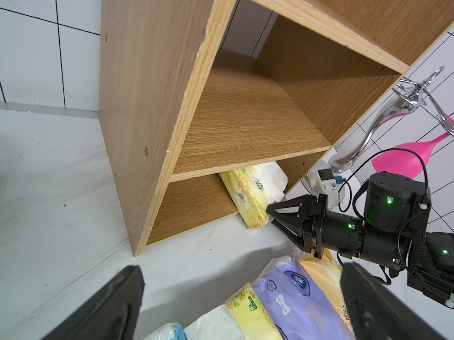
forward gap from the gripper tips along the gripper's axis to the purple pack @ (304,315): 9.5 centimeters.
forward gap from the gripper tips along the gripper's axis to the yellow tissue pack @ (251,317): 8.3 centimeters.
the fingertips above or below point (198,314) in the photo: Above.
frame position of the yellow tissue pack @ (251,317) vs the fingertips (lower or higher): Lower.
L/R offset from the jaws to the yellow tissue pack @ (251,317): 1.9 centimeters to the right.
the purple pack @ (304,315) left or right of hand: Right.
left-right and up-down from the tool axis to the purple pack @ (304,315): 9.0 centimeters to the right and 21.8 centimeters down.
